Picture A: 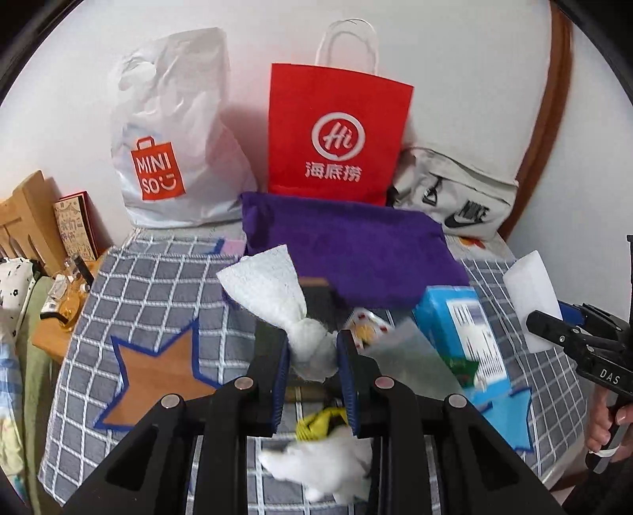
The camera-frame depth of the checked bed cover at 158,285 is 29.9 centimetres.
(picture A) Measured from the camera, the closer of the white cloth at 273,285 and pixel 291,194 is the white cloth at 273,285.
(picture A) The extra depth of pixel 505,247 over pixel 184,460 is 45.8 centimetres.
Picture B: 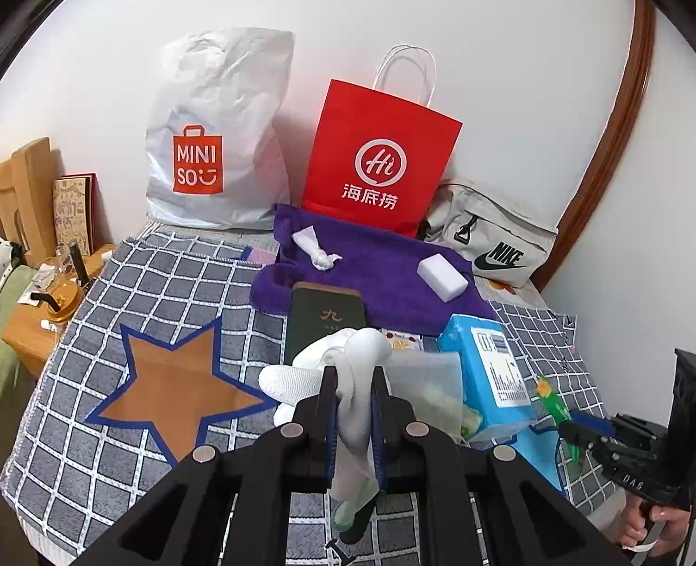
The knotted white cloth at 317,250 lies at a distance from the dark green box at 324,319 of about 17.5 centimetres.
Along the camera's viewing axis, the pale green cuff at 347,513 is 11.6 centimetres out.
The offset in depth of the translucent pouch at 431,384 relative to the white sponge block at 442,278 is -20.4 centimetres.
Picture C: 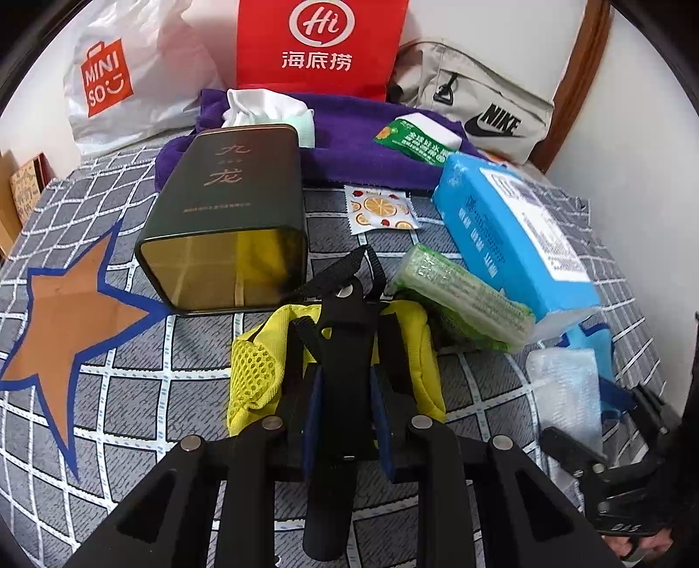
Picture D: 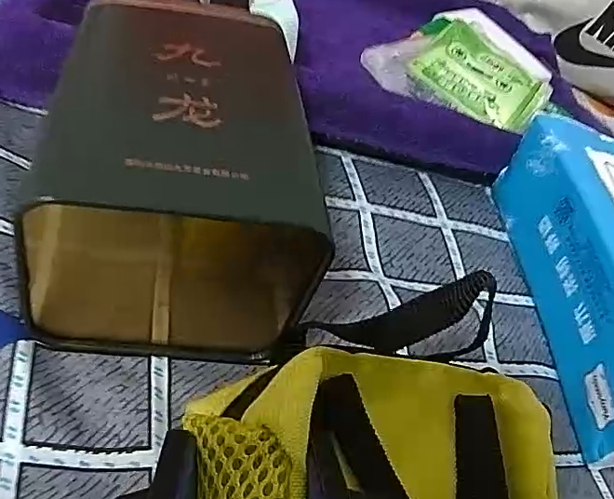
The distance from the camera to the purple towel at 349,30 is 37.2 centimetres.
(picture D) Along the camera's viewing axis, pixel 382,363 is 14.1 centimetres out.
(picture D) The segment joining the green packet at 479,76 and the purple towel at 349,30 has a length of 10.7 centimetres.
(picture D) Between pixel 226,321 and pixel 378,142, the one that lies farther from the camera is pixel 378,142.
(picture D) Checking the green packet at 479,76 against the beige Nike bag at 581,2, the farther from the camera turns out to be the beige Nike bag.
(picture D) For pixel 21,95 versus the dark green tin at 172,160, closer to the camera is the dark green tin at 172,160.
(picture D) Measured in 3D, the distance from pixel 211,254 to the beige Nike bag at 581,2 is 44.3 centimetres.
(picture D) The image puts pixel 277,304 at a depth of 16.0 centimetres.
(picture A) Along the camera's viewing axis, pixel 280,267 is 13.5 centimetres out.
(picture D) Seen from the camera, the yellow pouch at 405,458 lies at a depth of 13.6 centimetres.
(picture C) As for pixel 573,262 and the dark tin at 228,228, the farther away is pixel 573,262.
